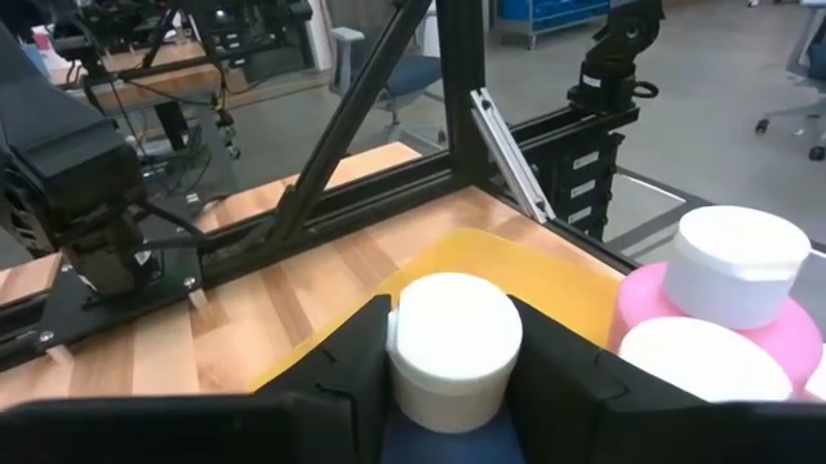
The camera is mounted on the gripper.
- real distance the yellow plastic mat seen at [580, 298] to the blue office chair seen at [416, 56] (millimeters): 2403
